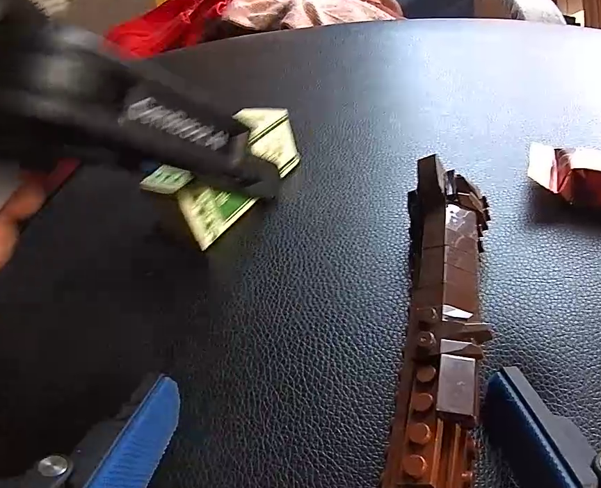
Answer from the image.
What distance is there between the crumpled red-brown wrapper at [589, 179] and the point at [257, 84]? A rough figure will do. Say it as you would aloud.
Twenty-five centimetres.

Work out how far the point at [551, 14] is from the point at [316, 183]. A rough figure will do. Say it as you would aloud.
Forty-seven centimetres.

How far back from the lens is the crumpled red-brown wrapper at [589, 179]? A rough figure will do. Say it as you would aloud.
Fifteen centimetres.

